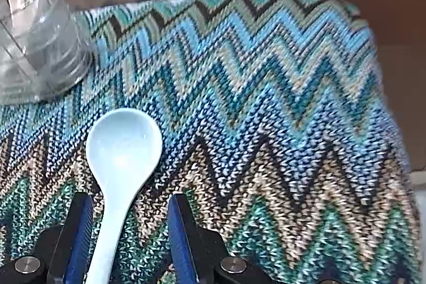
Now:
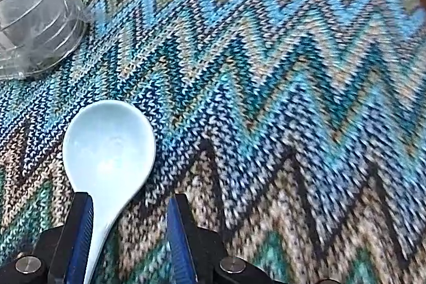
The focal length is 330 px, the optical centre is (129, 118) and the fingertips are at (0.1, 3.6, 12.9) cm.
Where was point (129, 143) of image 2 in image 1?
[139, 142]
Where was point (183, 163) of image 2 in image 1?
[183, 155]
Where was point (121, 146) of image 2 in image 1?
[131, 146]
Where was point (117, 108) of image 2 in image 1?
[129, 115]
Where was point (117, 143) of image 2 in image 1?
[128, 143]
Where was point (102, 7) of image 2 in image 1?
[103, 42]
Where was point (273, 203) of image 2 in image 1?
[256, 175]
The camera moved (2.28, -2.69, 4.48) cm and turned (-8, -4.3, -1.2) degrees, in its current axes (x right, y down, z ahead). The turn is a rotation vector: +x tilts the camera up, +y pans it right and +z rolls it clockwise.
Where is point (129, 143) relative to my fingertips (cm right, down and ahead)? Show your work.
Match in image 1: (139, 142)
Lens distortion: small
With the camera's turn undone = (139, 142) rotated by (8, 4.3, 1.2) degrees = (164, 96)
Disparity in y = 96 - 143 = -47 px
Pixels from centre = 96 - 118 = -22 px
Depth = (focal length * move down - pixels from centre * move ahead) / disparity = (330 * (-2.69) - (-22) * 4.48) / (-47) = (-887.7 - (-98.56)) / (-47) = -789.14 / (-47) = 16.8 cm
Right of the camera = (x - centre x) * depth / focal length = (129 - 129) * 16.8 / 330 = 0.0 cm
Down from the camera = (y - centre y) * depth / focal length = (143 - 118) * 16.8 / 330 = 1.3 cm
From the fingertips = (right, down, depth) - fingertips = (0.0, 1.3, 16.8) - (0.1, 3.6, 12.9) = (-0.1, -2.3, 3.9) cm
Between the fingers? no
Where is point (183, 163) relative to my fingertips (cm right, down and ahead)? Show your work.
Match in image 1: (183, 155)
Lens distortion: small
With the camera's turn undone = (183, 155) rotated by (8, 4.3, 1.2) degrees = (208, 110)
Disparity in y = 110 - 163 = -53 px
Pixels from centre = 110 - 118 = -8 px
Depth = (focal length * move down - pixels from centre * move ahead) / disparity = (330 * (-2.69) - (-8) * 4.48) / (-53) = (-887.7 - (-35.84)) / (-53) = -851.86 / (-53) = 16.1 cm
Right of the camera = (x - centre x) * depth / focal length = (183 - 129) * 16.1 / 330 = 2.6 cm
Down from the camera = (y - centre y) * depth / focal length = (163 - 118) * 16.1 / 330 = 2.2 cm
From the fingertips = (right, down, depth) - fingertips = (2.6, 2.2, 16.1) - (0.1, 3.6, 12.9) = (2.5, -1.4, 3.2) cm
Between the fingers? no
